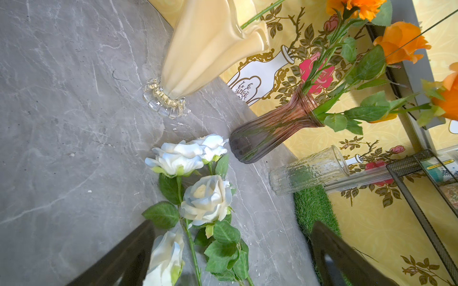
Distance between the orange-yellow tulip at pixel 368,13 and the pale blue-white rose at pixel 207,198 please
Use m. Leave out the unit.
0.328
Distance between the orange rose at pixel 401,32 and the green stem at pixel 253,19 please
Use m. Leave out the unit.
0.252
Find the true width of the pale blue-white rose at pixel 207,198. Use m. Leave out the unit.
0.077
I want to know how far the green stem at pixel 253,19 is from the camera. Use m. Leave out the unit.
0.263
